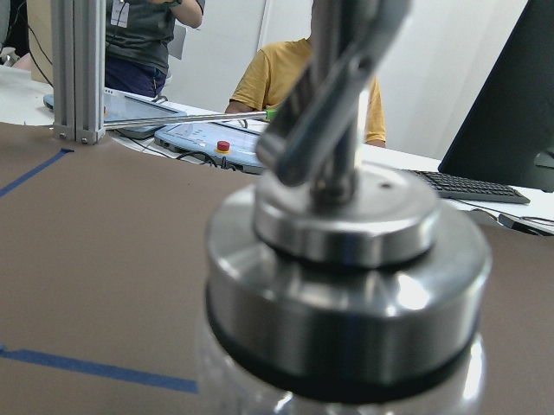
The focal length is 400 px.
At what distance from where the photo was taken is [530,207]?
3.593 ft

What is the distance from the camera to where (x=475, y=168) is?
74.8 cm

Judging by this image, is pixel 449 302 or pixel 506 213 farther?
pixel 506 213

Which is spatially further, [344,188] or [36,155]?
[36,155]

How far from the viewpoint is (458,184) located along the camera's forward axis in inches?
42.64

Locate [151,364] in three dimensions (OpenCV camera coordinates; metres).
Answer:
(-0.095, 0.118, 0.298)

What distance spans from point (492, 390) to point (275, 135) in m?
0.322

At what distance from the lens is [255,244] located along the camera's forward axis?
0.614 ft

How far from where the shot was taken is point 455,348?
19.1 cm

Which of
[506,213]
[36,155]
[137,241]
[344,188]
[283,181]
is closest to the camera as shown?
[283,181]

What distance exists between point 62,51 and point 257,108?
970mm

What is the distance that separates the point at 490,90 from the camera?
0.666m

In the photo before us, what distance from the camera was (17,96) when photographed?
1028mm

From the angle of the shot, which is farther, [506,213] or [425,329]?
[506,213]

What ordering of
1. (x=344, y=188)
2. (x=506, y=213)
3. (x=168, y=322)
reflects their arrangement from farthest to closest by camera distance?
(x=506, y=213) → (x=168, y=322) → (x=344, y=188)

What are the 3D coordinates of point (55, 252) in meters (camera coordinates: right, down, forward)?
(-0.214, 0.044, 0.385)

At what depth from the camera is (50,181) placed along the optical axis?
1.629 ft

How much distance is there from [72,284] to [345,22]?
1.059ft

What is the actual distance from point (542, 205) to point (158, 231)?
1.110 m

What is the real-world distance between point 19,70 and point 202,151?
30.97 inches

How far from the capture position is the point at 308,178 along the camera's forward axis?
0.523 feet

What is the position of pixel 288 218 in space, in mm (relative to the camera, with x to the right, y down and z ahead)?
(5, 5, 173)

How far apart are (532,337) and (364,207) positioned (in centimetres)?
36.6
